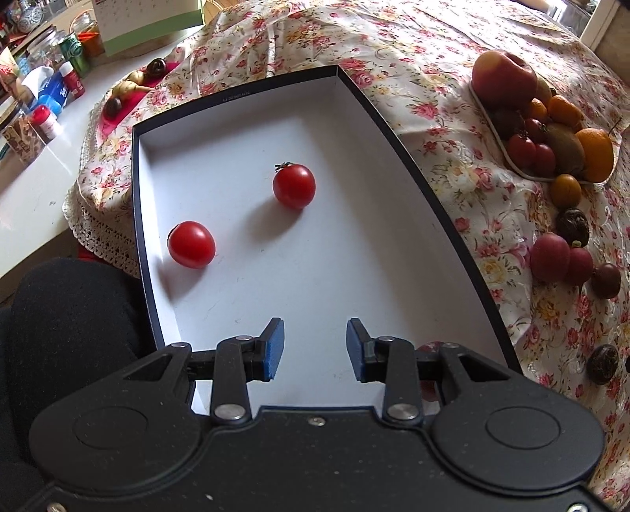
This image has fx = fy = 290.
depth at the surface at 182,156: 10 in.
depth excess of the surface at 119,187 over the surface at 186,150: 2 in.
line length the surface at 186,150 to the surface at 414,397: 11 in.
estimated 3D distance, the surface at 182,156 to the surface at 119,187: 6 in.
